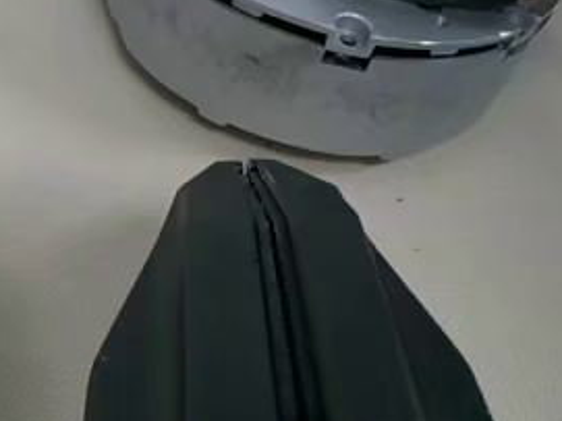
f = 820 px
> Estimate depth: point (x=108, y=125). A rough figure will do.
Approximately 15cm.
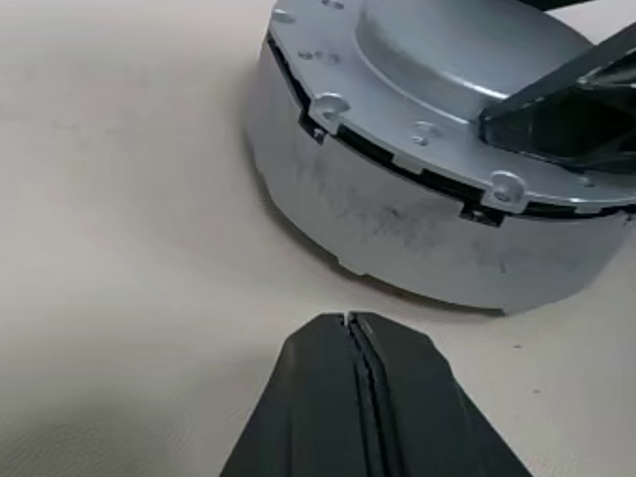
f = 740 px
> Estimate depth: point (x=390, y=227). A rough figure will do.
Approximately 14cm.
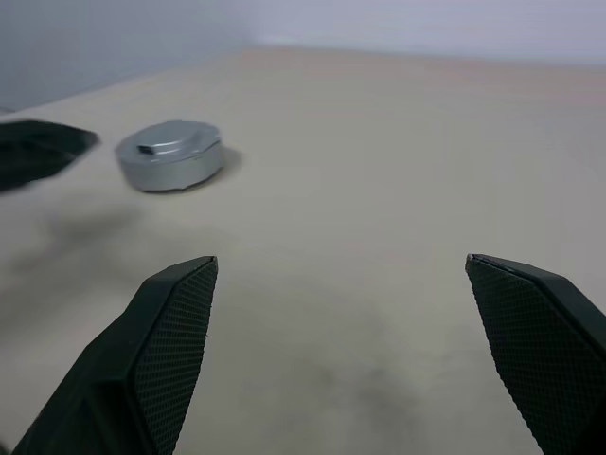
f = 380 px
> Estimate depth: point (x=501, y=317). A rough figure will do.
Approximately 9cm.
